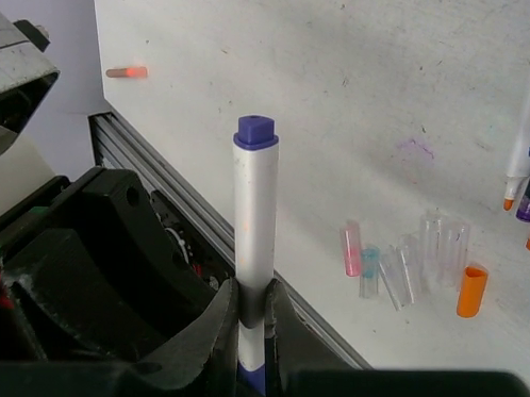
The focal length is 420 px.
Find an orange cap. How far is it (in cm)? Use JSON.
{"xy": [471, 291], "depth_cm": 24.8}
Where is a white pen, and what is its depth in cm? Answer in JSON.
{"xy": [254, 220], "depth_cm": 12.3}
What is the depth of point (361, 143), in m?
0.287
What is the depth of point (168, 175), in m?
0.561
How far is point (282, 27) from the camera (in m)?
0.308
